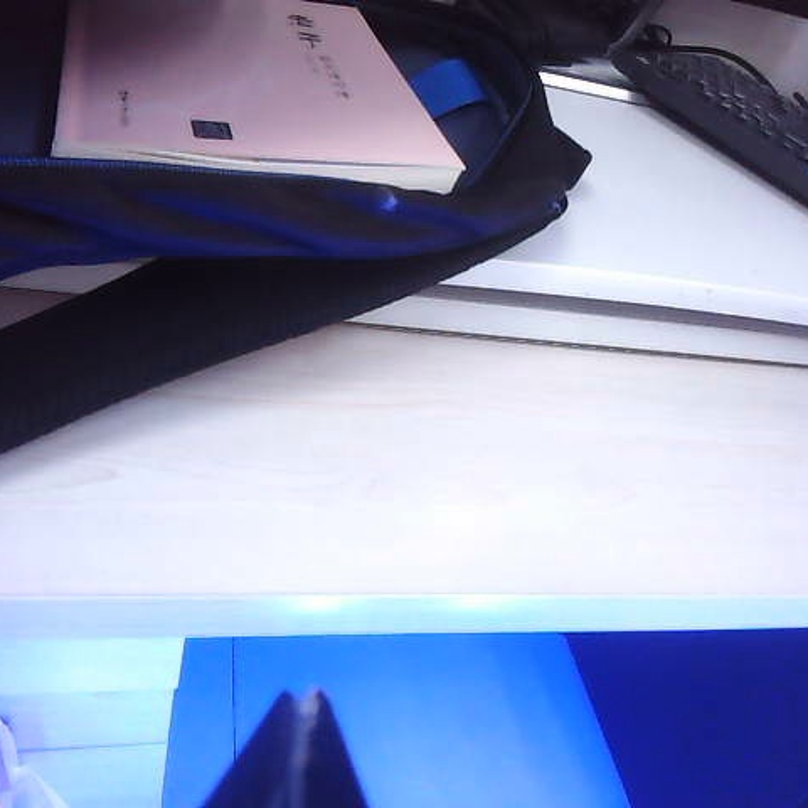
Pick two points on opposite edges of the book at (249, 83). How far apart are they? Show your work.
Actual size ≈ 15.7 cm
Opposite edges: (62, 67), (418, 99)
Apparent size = √((418 − 62)² + (99 − 67)²) = 357 px
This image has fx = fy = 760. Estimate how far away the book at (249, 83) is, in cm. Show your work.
Distance from the camera = focal length × actual size ÷ apparent size = 760 × 15.7 ÷ 357 = 33.4 cm
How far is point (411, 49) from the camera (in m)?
0.437
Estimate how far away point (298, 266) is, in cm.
32.0
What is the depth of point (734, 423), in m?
0.417
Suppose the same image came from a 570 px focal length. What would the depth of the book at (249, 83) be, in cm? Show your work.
Distance from the camera = focal length × actual size ÷ apparent size = 570 × 15.7 ÷ 357 = 25.1 cm
